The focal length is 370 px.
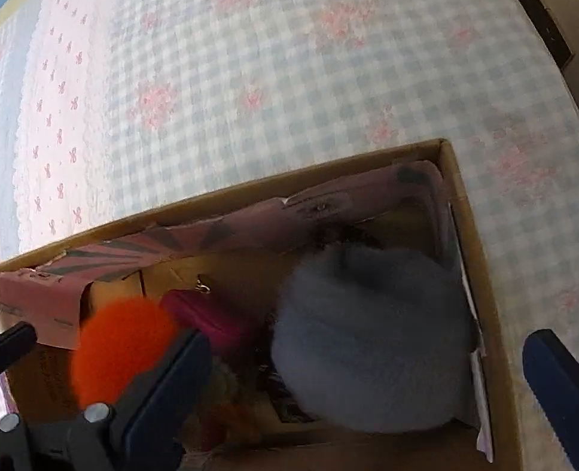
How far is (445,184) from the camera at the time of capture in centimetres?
12.7

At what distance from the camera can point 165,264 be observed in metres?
0.264

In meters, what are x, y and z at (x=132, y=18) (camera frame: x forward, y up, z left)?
(0.311, 0.220, 0.177)

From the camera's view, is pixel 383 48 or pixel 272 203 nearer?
pixel 272 203

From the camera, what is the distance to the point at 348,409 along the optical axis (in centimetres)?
15.4

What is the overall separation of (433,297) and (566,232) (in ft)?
0.388

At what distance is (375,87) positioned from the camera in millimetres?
232

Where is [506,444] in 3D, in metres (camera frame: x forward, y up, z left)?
(0.110, -0.086, -0.082)

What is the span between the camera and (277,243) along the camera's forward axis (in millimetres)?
215

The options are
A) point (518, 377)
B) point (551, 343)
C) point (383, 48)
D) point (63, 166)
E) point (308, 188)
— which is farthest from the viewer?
point (63, 166)

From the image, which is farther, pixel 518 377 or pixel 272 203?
pixel 518 377

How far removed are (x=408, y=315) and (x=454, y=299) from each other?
23 millimetres

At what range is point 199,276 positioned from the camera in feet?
0.838

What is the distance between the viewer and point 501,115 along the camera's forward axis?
204 millimetres

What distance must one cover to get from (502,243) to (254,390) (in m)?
0.190

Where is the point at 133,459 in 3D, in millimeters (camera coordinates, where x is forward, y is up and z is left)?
(68, -50, 39)

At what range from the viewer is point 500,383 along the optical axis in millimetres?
114

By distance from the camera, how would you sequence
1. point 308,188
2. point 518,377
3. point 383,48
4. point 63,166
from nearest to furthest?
point 308,188 < point 518,377 < point 383,48 < point 63,166

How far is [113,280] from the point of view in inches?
10.84

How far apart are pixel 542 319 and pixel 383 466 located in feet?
0.443

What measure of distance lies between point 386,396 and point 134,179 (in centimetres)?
25.0

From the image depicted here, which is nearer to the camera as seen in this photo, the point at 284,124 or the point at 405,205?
the point at 405,205

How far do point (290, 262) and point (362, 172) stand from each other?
10.8cm
